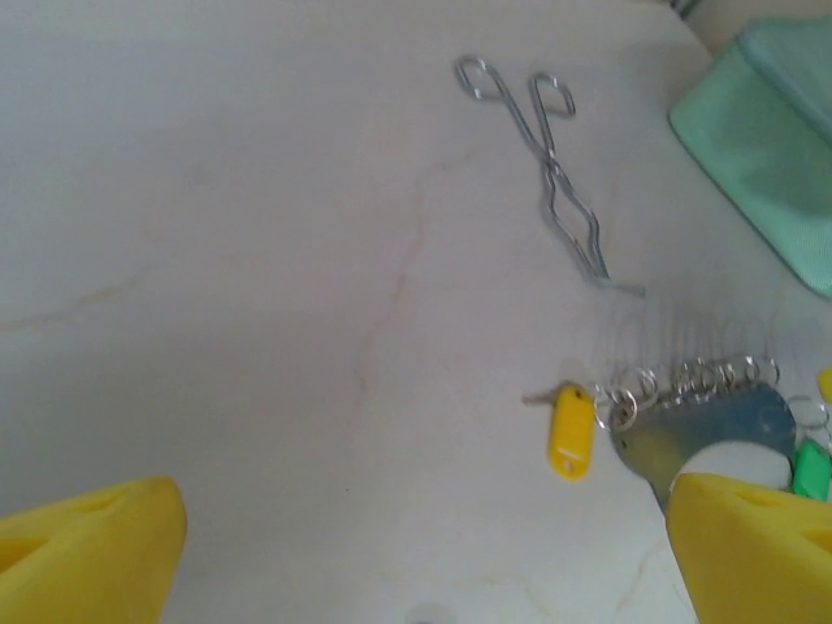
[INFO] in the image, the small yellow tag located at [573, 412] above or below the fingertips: above
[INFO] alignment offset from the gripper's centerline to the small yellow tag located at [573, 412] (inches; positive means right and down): 3, 3
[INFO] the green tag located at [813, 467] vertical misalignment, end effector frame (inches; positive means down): 6
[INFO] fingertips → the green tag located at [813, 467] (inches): 13
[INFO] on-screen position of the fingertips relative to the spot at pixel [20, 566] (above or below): above
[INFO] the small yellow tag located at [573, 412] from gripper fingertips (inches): 7
